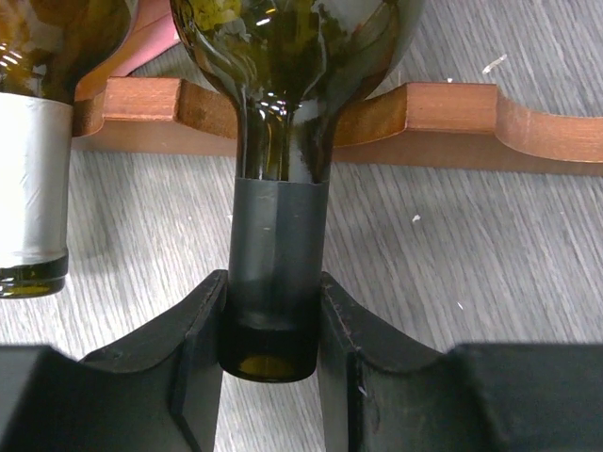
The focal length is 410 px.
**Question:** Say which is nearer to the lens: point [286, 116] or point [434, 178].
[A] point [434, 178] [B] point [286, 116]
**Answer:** B

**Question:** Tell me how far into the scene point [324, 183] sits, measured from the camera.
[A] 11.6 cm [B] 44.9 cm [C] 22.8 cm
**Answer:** A

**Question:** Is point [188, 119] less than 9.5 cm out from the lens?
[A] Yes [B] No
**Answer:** B

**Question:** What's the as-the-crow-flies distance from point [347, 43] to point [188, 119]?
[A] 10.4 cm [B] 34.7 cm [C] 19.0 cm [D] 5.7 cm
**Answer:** D

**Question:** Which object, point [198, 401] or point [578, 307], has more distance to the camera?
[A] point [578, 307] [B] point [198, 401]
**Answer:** A

